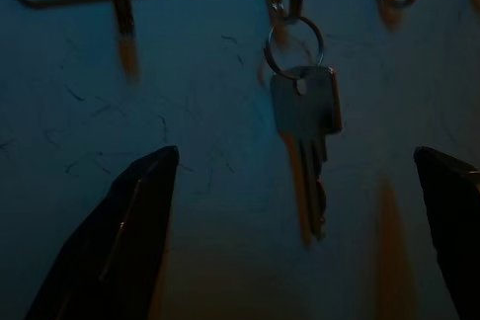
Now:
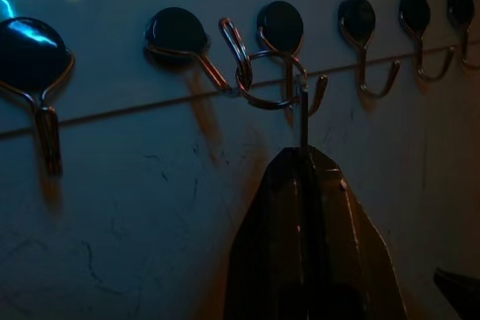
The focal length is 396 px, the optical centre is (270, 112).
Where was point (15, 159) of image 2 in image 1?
[95, 23]
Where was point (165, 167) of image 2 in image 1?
[242, 49]
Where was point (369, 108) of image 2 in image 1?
out of view
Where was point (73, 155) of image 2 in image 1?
[150, 25]
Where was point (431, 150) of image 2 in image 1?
out of view
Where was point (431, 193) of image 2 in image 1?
out of view
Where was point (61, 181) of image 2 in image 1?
[139, 50]
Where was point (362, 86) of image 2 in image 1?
out of view
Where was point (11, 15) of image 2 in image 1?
out of view
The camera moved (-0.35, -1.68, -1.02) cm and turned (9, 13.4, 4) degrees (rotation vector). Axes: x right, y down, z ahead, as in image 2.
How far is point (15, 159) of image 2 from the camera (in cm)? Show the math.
Match in image 1: (95, 23)
Lens distortion: small
Corrected for the turn = (95, 23) rotated by (-9, -13.4, -4) degrees = (-30, 96)
Disparity in y = 96 - 159 = -63 px
Pixels from centre = 96 - 112 = -16 px
Depth = (focal length · move down - pixels from centre · move ahead) / disparity = (396 · (-1.68) - (-16) · (-1.02)) / (-63) = (-665.28 - 16.32) / (-63) = -681.6 / (-63) = 10.8 cm
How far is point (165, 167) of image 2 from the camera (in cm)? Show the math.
Match in image 1: (242, 49)
Lens distortion: small
Corrected for the turn = (242, 49) rotated by (-9, -13.4, -4) degrees = (144, 116)
Disparity in y = 116 - 167 = -51 px
Pixels from centre = 116 - 112 = 4 px
Depth = (focal length · move down - pixels from centre · move ahead) / disparity = (396 · (-1.68) - 4 · (-1.02)) / (-51) = (-665.28 - (-4.08)) / (-51) = -661.2 / (-51) = 13.0 cm
